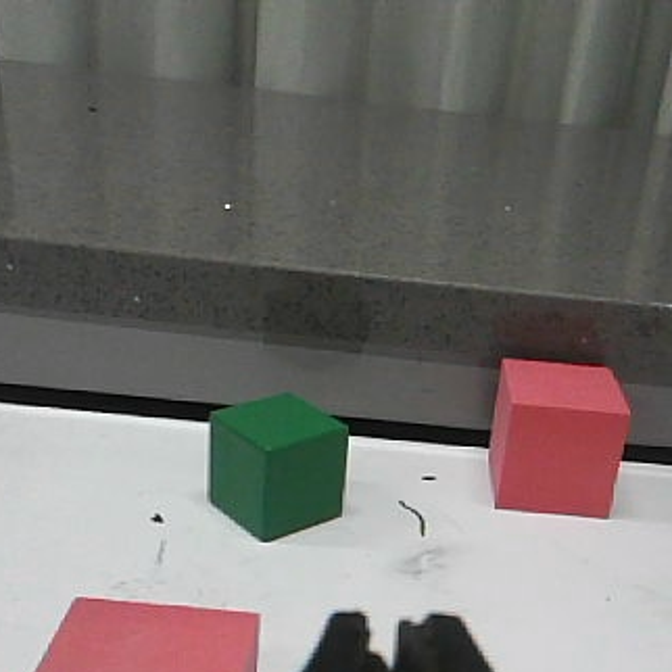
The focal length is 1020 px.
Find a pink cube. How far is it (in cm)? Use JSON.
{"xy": [560, 416], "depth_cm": 50.1}
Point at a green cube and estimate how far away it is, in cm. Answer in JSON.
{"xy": [276, 449], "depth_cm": 45.6}
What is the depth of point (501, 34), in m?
1.12
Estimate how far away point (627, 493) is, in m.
0.56
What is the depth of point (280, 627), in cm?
42.1
